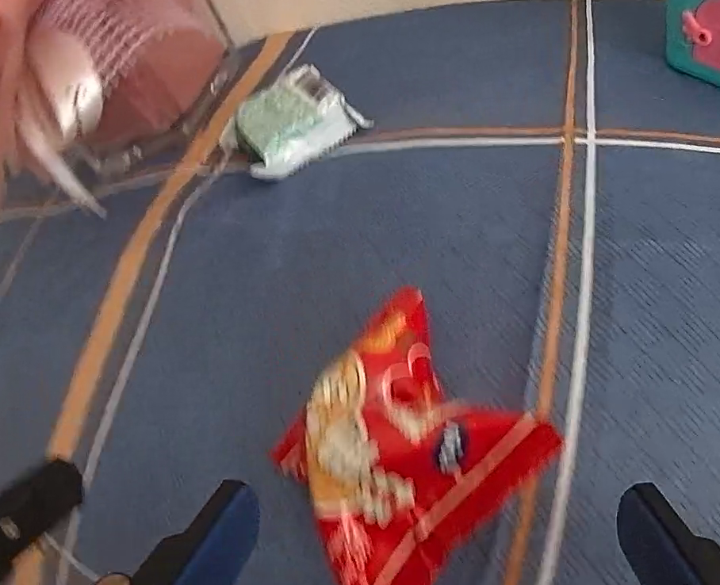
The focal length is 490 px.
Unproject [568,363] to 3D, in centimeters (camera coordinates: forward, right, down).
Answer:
(14.1, 6.5, 2.2)

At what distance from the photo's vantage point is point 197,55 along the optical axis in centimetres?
31.4

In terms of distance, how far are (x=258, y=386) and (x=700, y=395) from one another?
154 millimetres

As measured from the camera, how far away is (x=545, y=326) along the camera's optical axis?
149 millimetres

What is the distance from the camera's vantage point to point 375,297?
180 mm

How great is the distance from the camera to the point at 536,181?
181 mm

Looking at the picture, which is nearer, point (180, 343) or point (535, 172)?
point (535, 172)

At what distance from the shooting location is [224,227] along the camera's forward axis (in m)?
0.237

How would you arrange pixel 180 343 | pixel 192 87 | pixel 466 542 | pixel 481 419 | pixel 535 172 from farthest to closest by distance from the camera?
pixel 192 87, pixel 180 343, pixel 535 172, pixel 466 542, pixel 481 419

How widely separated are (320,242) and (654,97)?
0.171 meters

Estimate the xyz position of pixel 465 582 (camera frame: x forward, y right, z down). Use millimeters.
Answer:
(120, 28, 83)

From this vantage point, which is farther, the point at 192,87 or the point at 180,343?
the point at 192,87

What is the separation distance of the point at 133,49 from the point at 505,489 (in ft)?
0.788

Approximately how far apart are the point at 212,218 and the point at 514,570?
8.35 inches

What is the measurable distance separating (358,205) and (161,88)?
0.622ft

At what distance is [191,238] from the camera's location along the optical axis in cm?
24.5

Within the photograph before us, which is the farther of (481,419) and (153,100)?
(153,100)

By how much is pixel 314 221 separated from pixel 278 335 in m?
0.055

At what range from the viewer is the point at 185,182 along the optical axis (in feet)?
0.913

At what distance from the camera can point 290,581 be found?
0.138 meters

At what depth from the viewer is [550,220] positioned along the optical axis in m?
0.169

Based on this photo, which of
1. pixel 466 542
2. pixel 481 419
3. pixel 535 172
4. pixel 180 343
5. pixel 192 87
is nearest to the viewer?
pixel 481 419

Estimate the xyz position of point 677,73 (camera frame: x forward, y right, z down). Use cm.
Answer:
(19.4, 15.7, -12.0)
